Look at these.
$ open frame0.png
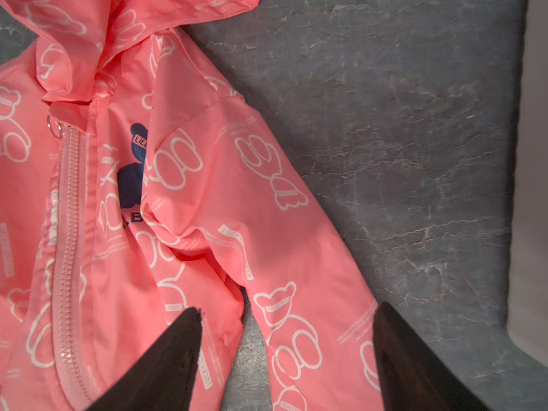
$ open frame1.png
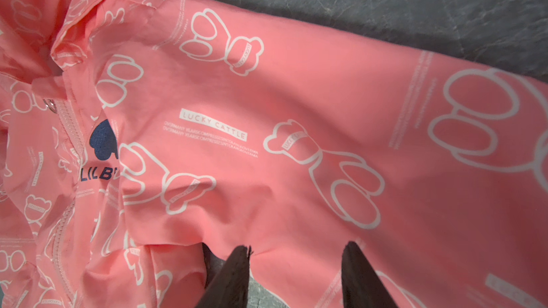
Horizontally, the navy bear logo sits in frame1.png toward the left.
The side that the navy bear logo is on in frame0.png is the left.
